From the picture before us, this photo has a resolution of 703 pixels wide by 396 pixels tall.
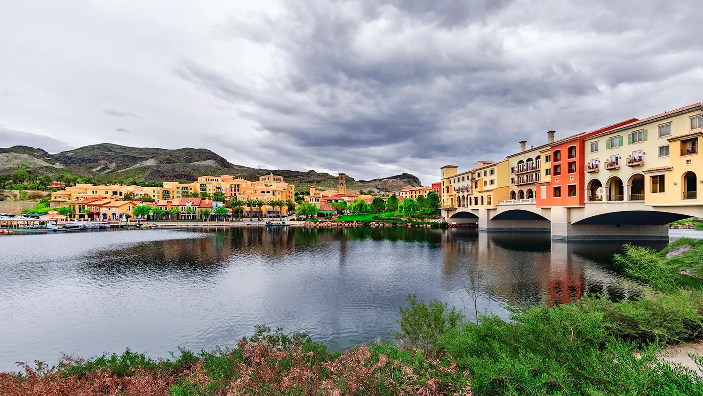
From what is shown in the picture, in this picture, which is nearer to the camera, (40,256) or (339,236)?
(40,256)

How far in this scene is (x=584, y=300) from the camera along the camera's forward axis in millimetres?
11406

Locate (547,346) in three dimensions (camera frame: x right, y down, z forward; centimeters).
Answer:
(448, 338, 673)

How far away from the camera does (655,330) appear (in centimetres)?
845

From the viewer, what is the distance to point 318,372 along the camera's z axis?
25.3 feet

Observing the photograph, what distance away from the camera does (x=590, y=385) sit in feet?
15.9

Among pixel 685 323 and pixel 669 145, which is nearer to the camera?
pixel 685 323

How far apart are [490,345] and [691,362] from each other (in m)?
5.27

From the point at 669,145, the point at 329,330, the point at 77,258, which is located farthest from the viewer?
the point at 77,258

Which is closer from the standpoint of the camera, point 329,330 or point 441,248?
point 329,330

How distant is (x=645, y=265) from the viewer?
15945 millimetres

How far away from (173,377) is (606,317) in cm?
1343

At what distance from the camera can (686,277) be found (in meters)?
21.3

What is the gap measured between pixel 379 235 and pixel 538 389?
58106 mm

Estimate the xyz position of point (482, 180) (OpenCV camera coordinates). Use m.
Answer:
(28.62, -3.84, 64.31)

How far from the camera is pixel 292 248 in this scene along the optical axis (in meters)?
43.5

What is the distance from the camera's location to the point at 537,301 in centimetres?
1738

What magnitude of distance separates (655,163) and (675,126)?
3.84 meters

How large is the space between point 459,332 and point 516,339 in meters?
2.62

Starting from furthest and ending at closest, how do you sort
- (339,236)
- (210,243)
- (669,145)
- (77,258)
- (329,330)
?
(339,236)
(210,243)
(77,258)
(669,145)
(329,330)

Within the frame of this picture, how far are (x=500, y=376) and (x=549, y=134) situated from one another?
59.4m

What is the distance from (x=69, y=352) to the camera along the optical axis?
12852 mm

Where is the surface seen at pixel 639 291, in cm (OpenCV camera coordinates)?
(1876, 606, 1917)
